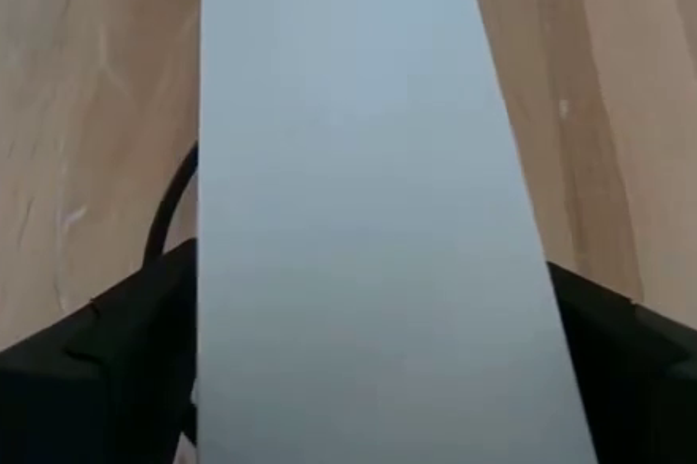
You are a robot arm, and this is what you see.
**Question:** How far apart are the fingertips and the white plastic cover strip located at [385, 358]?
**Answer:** Something like 4.1cm.

